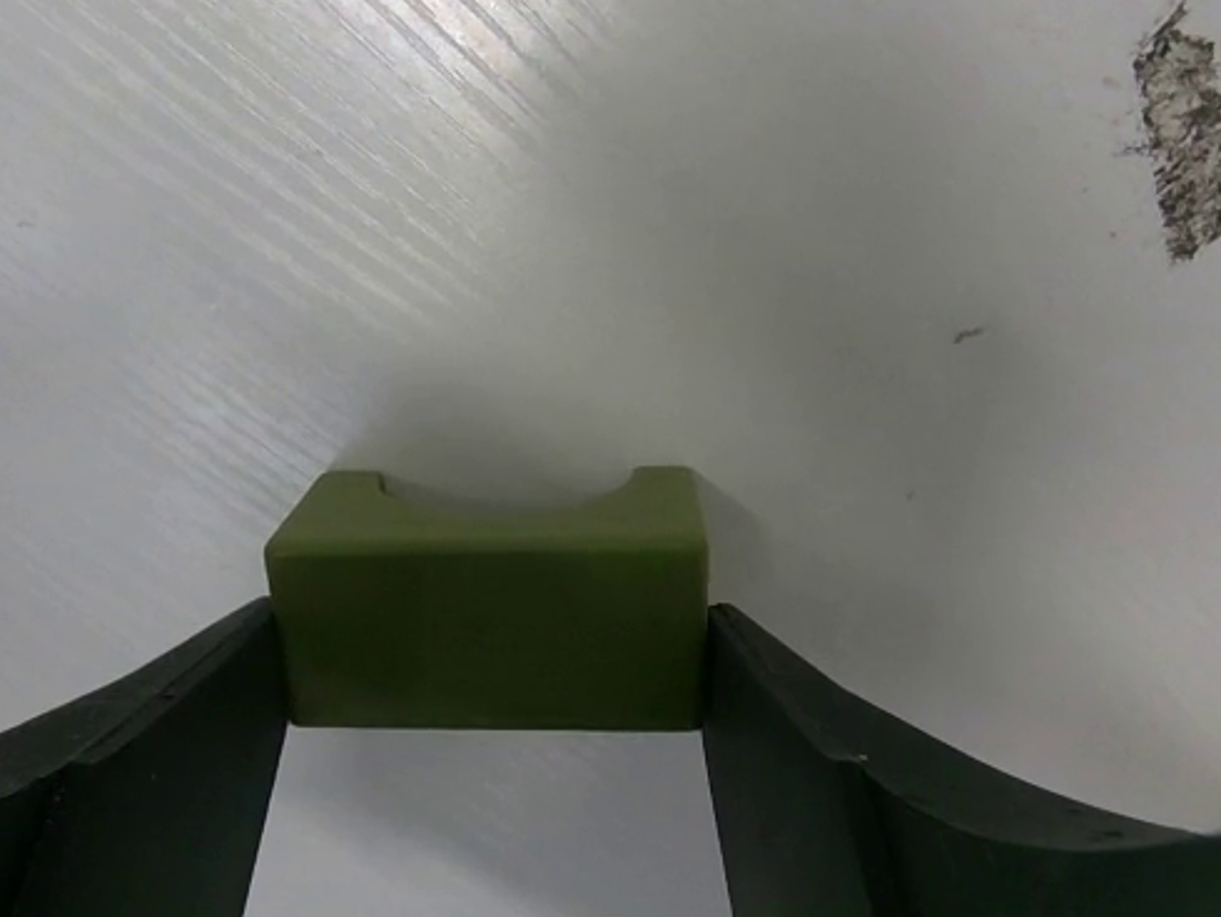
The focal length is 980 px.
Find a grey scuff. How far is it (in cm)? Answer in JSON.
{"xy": [1187, 93], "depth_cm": 12.8}
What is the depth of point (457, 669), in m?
0.139
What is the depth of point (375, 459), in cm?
15.7
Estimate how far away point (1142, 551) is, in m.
0.151
